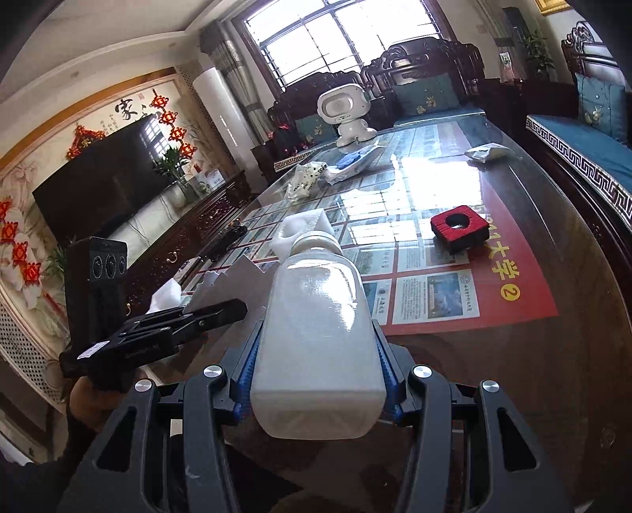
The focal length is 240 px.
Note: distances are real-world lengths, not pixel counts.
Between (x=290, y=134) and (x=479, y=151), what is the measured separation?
1990 mm

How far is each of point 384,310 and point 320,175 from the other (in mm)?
515

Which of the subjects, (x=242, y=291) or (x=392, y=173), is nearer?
(x=242, y=291)

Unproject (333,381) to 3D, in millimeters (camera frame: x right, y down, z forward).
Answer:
(7, 40, 75)

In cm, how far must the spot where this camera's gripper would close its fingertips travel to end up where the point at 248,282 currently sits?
10.2

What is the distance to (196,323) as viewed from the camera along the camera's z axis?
0.168 m

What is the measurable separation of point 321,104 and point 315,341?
4.029 feet

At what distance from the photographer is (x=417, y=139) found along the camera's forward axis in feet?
2.507

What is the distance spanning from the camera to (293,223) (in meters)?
0.440

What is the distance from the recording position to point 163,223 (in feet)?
6.645

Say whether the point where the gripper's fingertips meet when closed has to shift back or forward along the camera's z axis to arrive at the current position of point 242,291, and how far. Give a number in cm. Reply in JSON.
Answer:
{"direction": "forward", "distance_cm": 7.7}

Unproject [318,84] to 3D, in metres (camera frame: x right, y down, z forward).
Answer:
(0.033, -1.762, 1.885)

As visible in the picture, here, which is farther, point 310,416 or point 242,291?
point 242,291

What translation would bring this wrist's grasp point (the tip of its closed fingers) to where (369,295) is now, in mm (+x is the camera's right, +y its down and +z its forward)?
(69, 2, 173)

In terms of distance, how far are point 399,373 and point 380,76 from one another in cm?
240.4

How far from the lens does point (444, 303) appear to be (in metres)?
0.241

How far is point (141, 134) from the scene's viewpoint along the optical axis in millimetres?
1691

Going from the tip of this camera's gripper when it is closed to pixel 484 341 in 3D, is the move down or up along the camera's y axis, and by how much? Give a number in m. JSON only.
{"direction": "down", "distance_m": 0.038}

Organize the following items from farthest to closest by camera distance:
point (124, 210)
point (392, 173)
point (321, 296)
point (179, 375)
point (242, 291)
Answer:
point (124, 210), point (392, 173), point (179, 375), point (242, 291), point (321, 296)

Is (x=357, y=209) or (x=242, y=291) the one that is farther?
(x=357, y=209)

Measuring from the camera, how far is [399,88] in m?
1.573

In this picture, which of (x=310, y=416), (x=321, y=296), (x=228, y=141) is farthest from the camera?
(x=228, y=141)

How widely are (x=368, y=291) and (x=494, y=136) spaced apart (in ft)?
2.339

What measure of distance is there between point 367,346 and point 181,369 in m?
0.387

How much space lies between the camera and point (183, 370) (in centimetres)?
34.0

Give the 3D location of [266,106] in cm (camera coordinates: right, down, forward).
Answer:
(-55.4, -181.9, 231.1)

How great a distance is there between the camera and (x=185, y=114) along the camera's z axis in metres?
2.104
